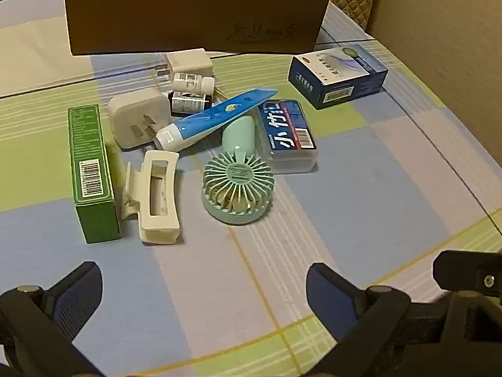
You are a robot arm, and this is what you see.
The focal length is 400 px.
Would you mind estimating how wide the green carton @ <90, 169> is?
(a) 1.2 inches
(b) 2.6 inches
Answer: (a)
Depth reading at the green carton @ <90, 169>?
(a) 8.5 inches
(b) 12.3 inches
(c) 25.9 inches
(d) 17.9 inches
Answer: (b)
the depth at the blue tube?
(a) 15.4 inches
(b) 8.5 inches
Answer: (a)
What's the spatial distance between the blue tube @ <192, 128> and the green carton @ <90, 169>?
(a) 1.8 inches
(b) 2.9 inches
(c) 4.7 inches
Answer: (c)
